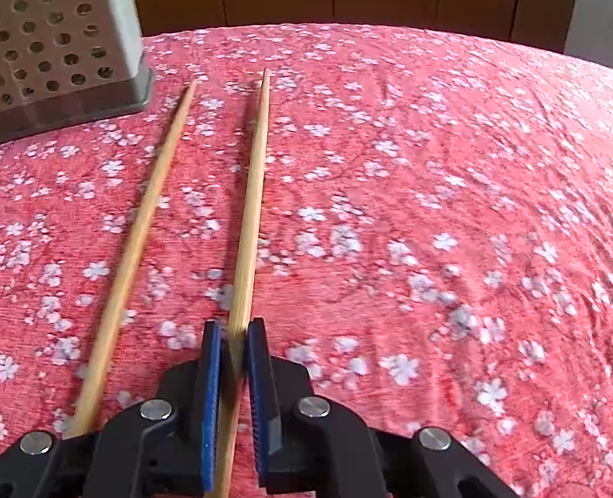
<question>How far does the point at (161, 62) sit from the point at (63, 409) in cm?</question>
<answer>25.0</answer>
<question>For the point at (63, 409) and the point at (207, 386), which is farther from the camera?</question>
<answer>point at (63, 409)</answer>
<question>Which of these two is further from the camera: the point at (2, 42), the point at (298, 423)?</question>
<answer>point at (2, 42)</answer>
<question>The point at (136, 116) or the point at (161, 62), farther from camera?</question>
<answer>point at (161, 62)</answer>
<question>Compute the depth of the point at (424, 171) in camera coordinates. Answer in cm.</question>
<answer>19.0</answer>
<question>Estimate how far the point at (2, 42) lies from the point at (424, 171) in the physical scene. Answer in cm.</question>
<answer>24.6</answer>
